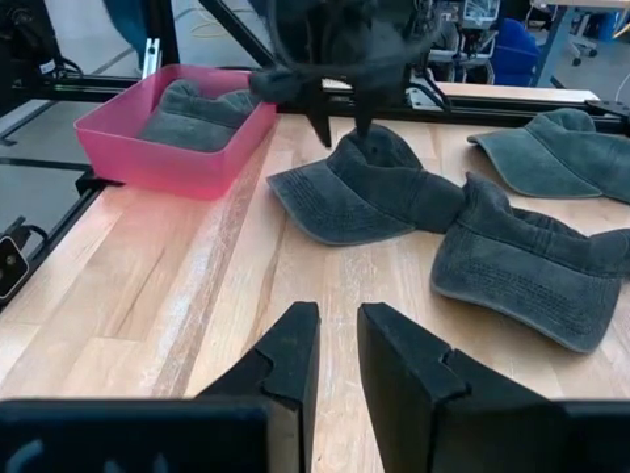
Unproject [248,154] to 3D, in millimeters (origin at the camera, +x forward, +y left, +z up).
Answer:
(570, 90, 111)

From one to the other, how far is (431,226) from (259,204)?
0.196 meters

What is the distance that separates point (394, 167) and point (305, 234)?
0.118 metres

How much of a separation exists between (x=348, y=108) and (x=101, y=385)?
0.537 metres

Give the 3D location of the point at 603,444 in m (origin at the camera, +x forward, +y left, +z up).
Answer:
(0.037, -0.024, -0.018)

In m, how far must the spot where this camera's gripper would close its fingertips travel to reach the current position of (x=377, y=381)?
0.026

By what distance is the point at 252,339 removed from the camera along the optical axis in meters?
0.347

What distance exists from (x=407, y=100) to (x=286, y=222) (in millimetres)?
353

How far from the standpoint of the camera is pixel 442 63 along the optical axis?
2.134 metres

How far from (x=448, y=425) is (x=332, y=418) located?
0.855ft

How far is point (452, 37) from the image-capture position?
2083 mm

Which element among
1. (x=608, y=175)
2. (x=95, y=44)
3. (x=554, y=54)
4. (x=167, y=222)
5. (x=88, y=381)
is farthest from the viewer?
(x=95, y=44)

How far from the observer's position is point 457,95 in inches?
28.64

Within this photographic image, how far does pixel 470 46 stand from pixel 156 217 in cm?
209.0

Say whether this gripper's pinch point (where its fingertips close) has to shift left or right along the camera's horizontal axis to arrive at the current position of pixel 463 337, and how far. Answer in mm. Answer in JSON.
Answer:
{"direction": "right", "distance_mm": 118}

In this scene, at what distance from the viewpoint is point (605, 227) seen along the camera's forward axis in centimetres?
48.8

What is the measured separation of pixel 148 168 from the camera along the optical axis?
0.493 m

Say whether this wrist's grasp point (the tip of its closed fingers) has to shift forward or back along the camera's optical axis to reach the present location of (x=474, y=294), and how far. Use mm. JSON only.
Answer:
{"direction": "forward", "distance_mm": 245}

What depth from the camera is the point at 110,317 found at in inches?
14.10

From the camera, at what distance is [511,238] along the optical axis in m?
0.387

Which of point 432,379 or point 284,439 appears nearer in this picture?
point 284,439

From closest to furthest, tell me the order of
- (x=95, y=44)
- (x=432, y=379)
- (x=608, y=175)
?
(x=432, y=379) → (x=608, y=175) → (x=95, y=44)

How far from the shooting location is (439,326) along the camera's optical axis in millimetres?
366

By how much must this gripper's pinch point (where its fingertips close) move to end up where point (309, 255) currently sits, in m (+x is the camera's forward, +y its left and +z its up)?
(0.321, 0.012, 0.000)

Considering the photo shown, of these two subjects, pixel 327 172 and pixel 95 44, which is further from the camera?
pixel 95 44

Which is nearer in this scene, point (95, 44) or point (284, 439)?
point (284, 439)

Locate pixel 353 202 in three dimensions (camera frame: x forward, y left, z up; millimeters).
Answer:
(455, -40, 36)
